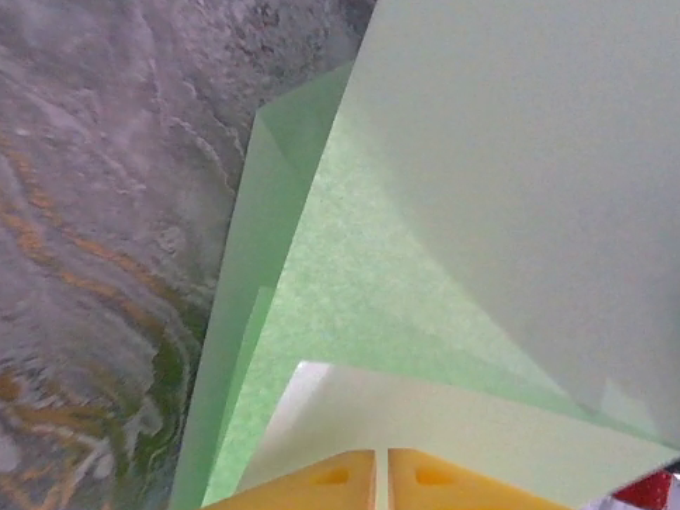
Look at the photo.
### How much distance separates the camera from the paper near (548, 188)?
4.5 in.

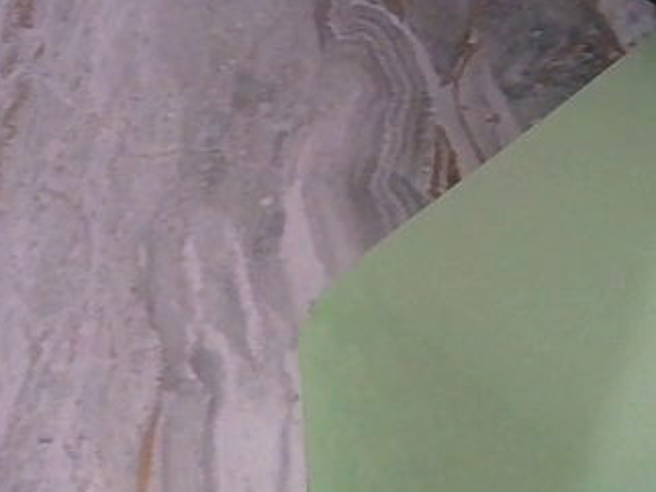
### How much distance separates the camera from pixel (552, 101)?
6.4 in.

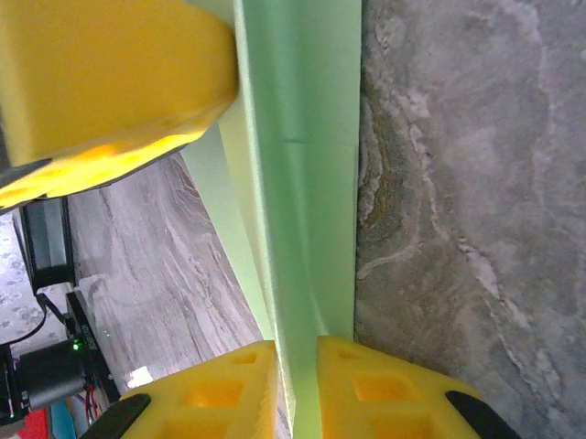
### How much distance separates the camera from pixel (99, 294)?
13.4 in.

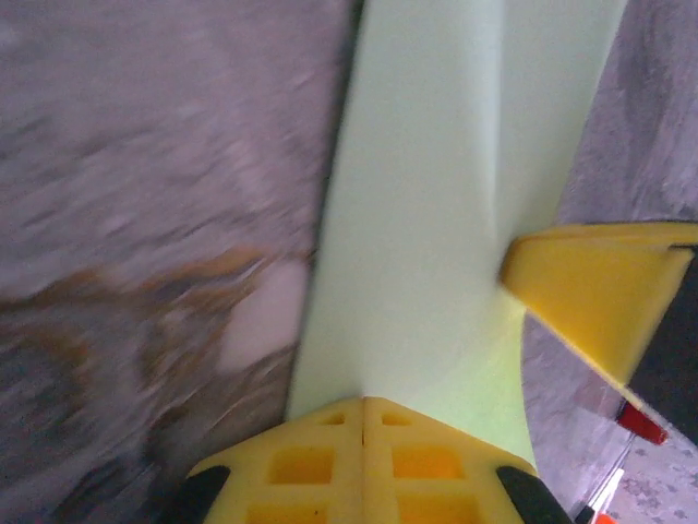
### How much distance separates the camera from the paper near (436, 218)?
3.6 in.

